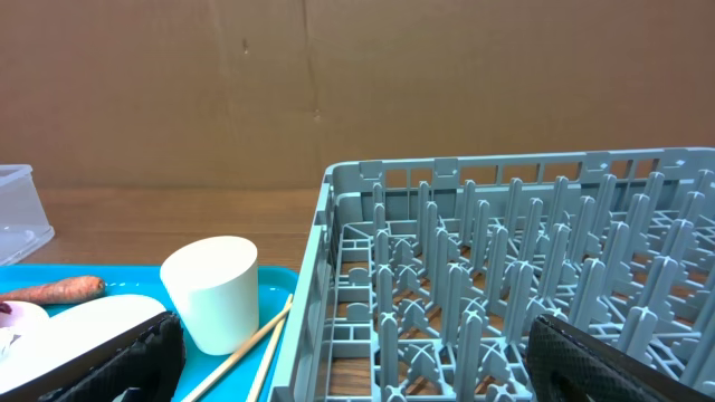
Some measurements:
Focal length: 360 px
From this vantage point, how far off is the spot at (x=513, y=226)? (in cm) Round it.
roughly 44 cm
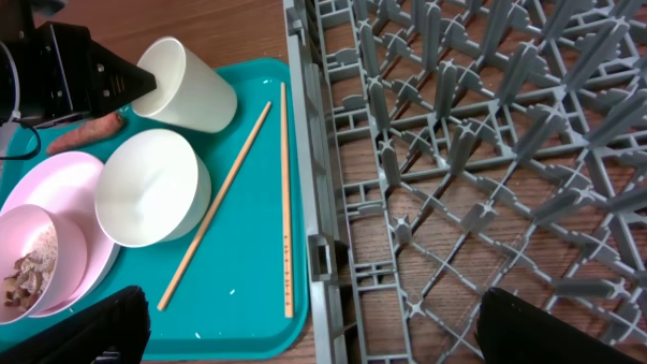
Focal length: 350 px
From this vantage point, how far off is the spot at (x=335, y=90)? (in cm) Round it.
roughly 36 cm
